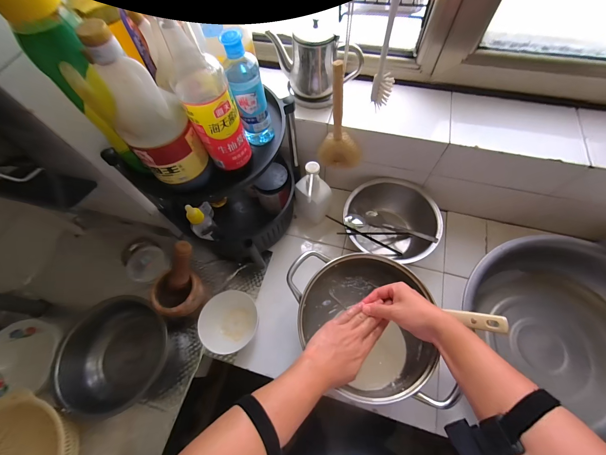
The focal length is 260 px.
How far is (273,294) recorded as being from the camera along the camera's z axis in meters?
0.618

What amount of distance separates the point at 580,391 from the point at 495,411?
392mm

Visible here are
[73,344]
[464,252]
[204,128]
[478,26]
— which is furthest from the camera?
[464,252]

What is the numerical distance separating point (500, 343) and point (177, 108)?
0.725 m

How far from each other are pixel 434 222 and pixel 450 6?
41.4cm

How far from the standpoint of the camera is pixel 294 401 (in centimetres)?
33.9

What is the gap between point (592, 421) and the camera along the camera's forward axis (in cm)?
48.1

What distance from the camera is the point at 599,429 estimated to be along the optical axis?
474 mm

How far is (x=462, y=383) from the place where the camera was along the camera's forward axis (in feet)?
1.123

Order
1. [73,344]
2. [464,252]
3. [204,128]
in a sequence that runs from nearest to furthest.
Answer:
[204,128]
[73,344]
[464,252]

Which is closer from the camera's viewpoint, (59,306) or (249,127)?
(249,127)

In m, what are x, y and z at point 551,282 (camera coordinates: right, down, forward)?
(0.545, 0.121, 0.567)

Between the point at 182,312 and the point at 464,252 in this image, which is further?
the point at 464,252

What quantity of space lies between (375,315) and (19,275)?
3.054 feet

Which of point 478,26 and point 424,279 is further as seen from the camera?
point 424,279

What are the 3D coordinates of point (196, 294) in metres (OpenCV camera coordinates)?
(-0.221, 0.138, 0.536)

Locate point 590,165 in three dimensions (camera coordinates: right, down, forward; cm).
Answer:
(52.7, -11.3, 47.4)

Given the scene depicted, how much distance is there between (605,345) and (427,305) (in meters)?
0.449

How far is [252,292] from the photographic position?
0.627 metres

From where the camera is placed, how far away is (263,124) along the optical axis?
412mm

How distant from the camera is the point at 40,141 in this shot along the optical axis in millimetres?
387

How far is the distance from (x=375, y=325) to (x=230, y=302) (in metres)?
0.332

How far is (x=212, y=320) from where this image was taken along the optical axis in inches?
22.26
